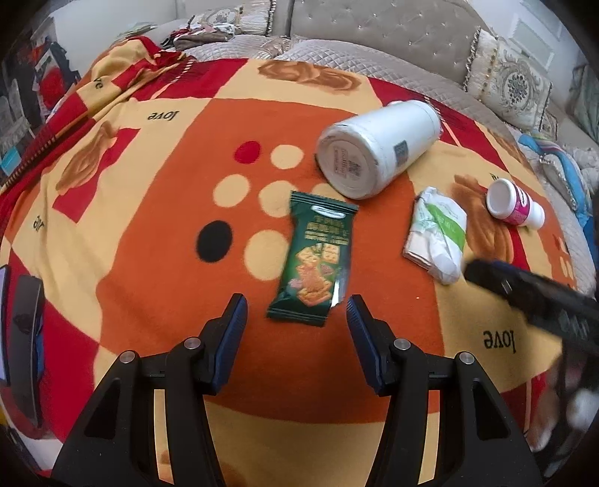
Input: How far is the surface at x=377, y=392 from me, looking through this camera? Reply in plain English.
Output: Roughly 6.5 cm.
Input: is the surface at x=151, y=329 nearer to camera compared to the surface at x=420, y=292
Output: Yes.
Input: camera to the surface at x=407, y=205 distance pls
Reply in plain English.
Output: 19.2 cm from the camera.
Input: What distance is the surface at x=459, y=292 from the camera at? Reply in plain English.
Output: 15.4 cm.
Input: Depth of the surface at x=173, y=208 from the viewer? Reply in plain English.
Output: It's roughly 17.1 cm from the lens.
